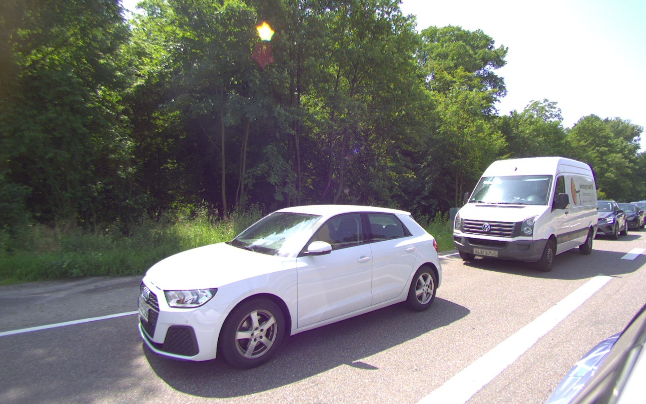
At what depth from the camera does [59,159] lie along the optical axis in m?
8.97

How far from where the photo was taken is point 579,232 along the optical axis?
8370 mm

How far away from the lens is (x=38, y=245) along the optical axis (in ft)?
24.6

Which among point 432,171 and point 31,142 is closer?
point 31,142

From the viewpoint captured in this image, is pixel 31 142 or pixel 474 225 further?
pixel 31 142

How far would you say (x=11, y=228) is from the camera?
27.9 ft

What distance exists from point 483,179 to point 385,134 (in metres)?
11.4

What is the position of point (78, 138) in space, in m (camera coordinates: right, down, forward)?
(-7.55, -1.81, 10.49)

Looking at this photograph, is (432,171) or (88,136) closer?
(88,136)

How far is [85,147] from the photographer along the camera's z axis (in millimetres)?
10270

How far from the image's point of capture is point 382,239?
4.52 metres

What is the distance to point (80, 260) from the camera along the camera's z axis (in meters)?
6.34

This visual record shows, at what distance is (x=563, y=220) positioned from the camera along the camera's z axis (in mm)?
7623

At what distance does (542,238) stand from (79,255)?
9.20 m

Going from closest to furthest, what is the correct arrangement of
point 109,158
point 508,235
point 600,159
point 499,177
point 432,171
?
1. point 508,235
2. point 499,177
3. point 109,158
4. point 432,171
5. point 600,159

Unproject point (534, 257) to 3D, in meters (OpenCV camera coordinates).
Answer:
(4.41, 1.16, 6.84)

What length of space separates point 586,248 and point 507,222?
174 inches

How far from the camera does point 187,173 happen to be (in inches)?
618

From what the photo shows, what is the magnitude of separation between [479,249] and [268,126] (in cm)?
1021

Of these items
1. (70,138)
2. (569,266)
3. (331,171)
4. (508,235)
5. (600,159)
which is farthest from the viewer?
(600,159)

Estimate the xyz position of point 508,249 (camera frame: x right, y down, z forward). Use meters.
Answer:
(3.99, 1.05, 7.02)

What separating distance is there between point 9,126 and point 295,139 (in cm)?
1025

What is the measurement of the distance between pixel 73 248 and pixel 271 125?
8.63 m
